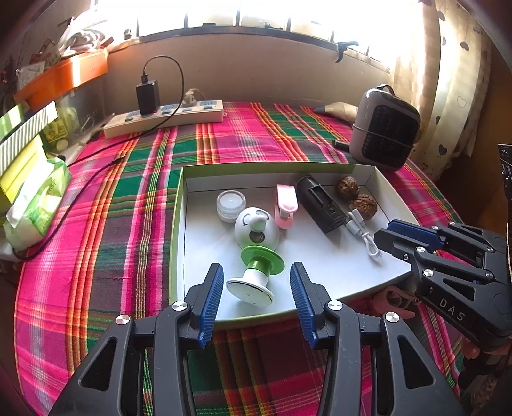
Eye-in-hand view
First claim: the power strip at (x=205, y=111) is not nearer the camera than the pink hook-shaped clip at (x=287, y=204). Second claim: the pink hook-shaped clip is not nearer the camera than the power strip. Which is accurate, the first claim or the second claim?
Answer:
the first claim
Which direction, right or left as seen in the image, should the power strip be nudged to get it closer to the pink hook-shaped clip?
Answer:
right
Should the photographer's focus distance for the power strip be set farther or nearer compared with that for the pink hook-shaped clip?
Answer:
farther
Measuring in pixels up from the bottom edge of the photo, is the power strip at a greater height than the pink hook-shaped clip?
Answer:
yes
A tray lid slides in from the camera's right side. Which is hidden last: the power strip or the pink hook-shaped clip?
Answer:
the power strip
